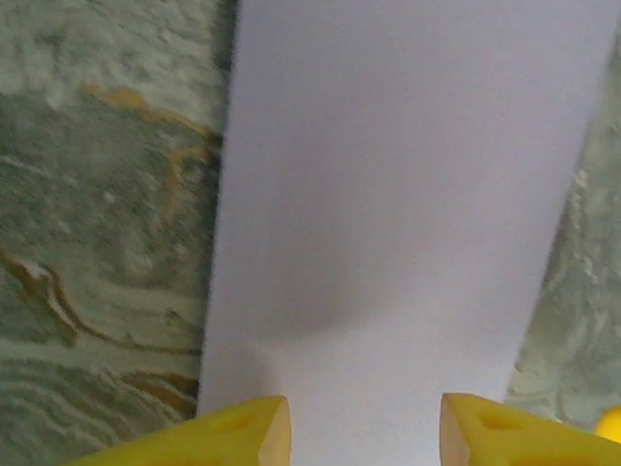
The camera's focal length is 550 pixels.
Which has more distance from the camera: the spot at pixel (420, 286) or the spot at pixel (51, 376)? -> The spot at pixel (420, 286).
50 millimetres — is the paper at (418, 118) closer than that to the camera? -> No.
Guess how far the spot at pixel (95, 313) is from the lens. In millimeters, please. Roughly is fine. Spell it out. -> Eighty-one millimetres.
